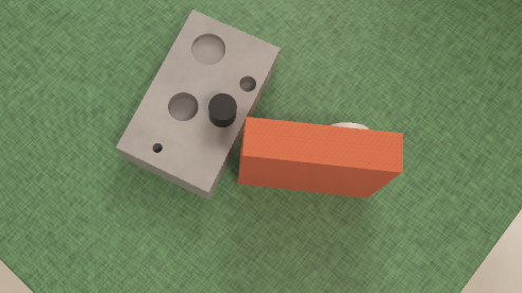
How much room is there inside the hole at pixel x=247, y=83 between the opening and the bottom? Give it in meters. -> 0.021 m
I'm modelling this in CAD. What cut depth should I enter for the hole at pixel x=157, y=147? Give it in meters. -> 0.022 m
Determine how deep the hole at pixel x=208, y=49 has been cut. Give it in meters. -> 0.010 m
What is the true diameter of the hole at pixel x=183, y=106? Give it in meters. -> 0.035 m
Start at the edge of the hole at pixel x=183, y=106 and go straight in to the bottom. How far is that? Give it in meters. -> 0.021 m
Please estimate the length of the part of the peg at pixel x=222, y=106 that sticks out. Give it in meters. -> 0.029 m
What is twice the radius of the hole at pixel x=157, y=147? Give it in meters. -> 0.011 m
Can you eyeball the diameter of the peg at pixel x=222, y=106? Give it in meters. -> 0.032 m
